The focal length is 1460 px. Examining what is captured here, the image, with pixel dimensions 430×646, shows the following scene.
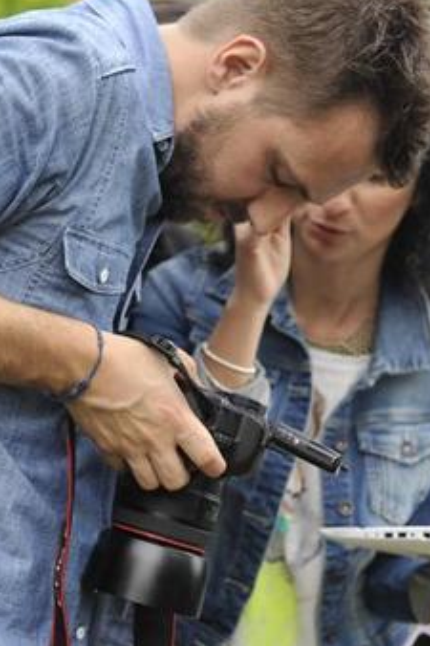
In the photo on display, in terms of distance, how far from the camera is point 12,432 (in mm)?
1858

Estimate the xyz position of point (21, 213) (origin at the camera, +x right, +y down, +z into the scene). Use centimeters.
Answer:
(-23, -13, 180)

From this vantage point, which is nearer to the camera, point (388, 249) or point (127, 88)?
point (127, 88)

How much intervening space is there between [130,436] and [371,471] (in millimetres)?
844

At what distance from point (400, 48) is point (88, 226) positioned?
473mm

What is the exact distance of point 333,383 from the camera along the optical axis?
2.65 metres

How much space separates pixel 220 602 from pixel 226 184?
827 millimetres

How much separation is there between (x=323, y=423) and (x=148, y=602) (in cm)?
73

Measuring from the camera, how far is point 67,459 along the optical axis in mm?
1903

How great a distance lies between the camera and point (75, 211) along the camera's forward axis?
1.84 metres

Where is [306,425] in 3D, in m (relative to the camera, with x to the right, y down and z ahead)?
(0.16, 0.18, 2.60)

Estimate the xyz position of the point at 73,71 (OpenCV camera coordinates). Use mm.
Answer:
(-169, -299, 1789)

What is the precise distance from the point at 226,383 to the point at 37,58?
2.82 feet

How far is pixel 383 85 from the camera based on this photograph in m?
1.95

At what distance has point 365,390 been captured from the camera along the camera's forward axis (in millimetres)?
2640

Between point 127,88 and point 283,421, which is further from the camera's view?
point 283,421

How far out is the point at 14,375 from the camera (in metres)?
1.77

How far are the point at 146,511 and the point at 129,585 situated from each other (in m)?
0.11

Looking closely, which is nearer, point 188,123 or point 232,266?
point 188,123

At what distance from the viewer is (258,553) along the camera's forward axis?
2511 mm

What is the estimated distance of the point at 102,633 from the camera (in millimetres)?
2197
